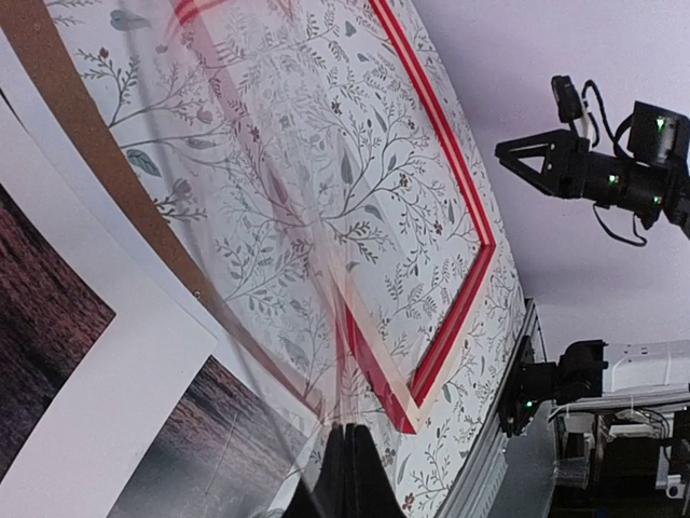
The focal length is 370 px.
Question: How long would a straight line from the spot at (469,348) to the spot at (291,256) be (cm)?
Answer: About 28.2 cm

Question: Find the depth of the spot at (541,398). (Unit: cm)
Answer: About 48.3 cm

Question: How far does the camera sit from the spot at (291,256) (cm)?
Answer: About 23.9 cm

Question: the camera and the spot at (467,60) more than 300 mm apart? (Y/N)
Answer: Y

